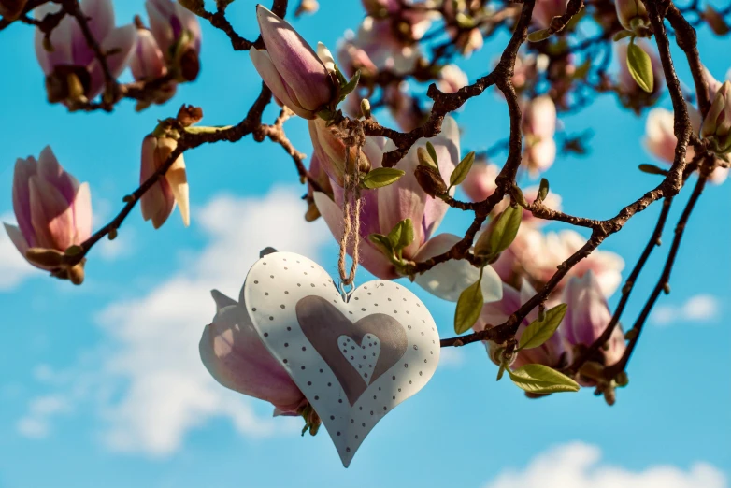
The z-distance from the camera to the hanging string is 61.0 cm.
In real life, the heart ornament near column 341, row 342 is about 9.4 cm long.
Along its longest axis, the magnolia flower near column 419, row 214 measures 10.5 cm.
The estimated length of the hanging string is 6.9 cm.
